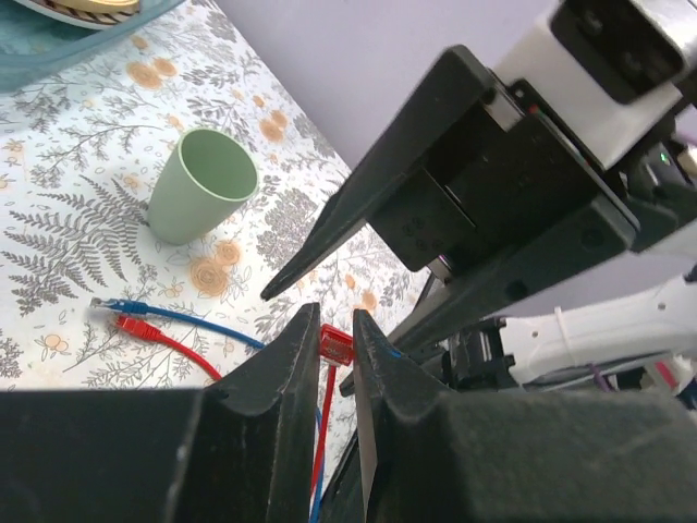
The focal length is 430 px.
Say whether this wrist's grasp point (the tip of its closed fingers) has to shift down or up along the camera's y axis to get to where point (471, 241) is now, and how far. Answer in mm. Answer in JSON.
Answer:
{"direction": "up", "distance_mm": 29}

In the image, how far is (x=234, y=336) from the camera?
0.428 metres

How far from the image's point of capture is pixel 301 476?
0.262ft

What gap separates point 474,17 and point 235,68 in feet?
1.156

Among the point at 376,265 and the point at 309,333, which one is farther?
the point at 376,265

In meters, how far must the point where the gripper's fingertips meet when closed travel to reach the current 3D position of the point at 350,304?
0.426

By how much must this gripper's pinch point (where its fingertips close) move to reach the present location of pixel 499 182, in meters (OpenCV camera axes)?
(0.066, -0.052, 0.024)

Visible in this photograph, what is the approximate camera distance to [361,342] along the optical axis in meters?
0.108

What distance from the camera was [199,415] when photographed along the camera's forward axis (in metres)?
0.034

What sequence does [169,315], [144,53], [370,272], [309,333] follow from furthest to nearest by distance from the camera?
[370,272], [144,53], [169,315], [309,333]

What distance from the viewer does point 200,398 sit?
0.113 feet

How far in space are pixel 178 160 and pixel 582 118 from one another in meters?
0.296

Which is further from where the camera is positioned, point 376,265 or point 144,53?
point 376,265

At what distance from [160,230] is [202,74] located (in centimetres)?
28.2

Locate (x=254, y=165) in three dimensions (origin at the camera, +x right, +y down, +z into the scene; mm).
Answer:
(-81, -94, 402)

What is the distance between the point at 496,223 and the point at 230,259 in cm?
34.4

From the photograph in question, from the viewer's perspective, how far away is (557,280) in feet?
0.523

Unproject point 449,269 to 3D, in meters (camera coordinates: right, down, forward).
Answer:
(0.055, 0.002, 0.214)

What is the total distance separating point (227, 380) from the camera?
0.084m

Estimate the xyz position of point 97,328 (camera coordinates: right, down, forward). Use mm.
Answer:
(-198, 51, 345)

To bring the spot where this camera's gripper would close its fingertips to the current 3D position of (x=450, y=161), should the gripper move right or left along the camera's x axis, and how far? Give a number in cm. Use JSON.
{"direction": "right", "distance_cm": 4.8}

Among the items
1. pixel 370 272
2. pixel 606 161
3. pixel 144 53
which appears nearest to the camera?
pixel 606 161

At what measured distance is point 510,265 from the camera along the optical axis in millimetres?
163

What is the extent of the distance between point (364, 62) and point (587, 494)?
73.6 centimetres

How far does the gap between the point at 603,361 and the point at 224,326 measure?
39.1 cm

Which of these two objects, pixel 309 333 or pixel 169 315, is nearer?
pixel 309 333

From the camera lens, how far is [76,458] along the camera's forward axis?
3.1cm
